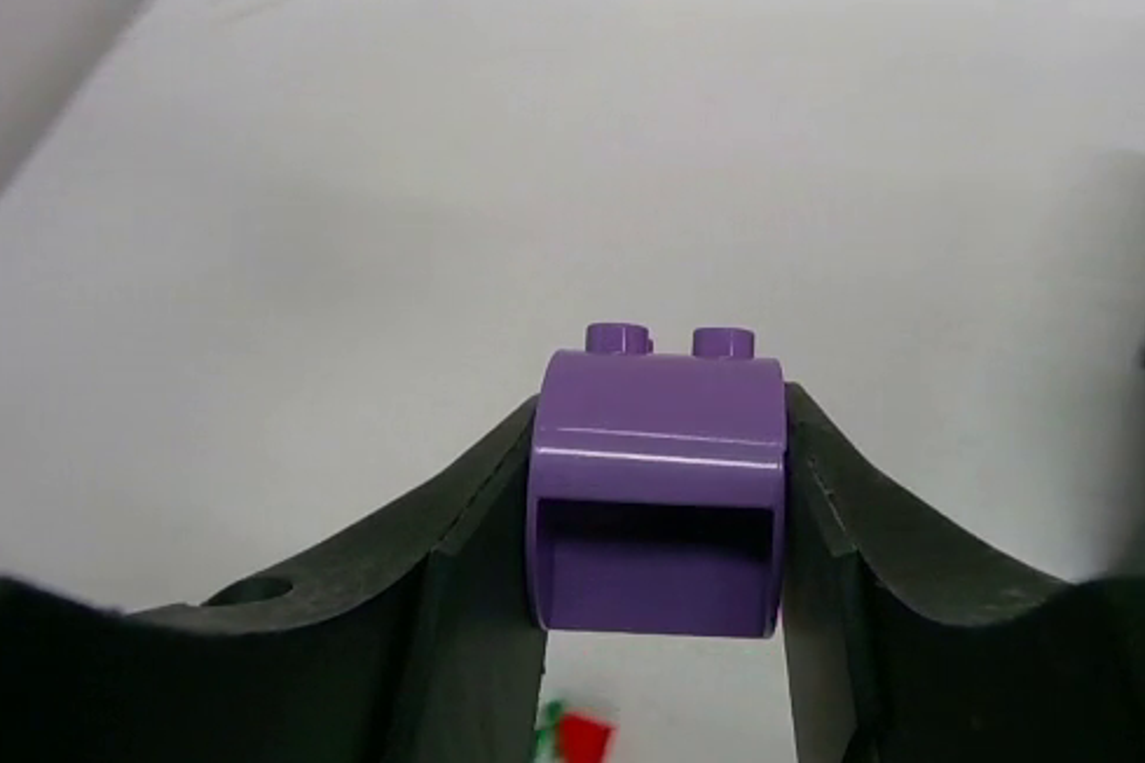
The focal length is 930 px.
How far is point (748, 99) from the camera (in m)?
0.541
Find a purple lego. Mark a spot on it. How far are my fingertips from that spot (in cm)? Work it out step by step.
Where the fingertips would meet: pixel (667, 407), depth ≈ 14.9 cm
Purple lego: pixel (656, 462), depth ≈ 11.8 cm
Ahead = object depth - fingertip depth = 11.8 - 14.9 = -3.1 cm
Right of the fingertips ≈ 0.0 cm
Down from the fingertips ≈ 0.3 cm
Total distance = sqrt(ahead^2 + right^2 + down^2) = sqrt((-3.1)^2 + 0.0^2 + 0.3^2) = 3.1 cm
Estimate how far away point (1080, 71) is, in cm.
49.2
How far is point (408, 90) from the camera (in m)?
0.623
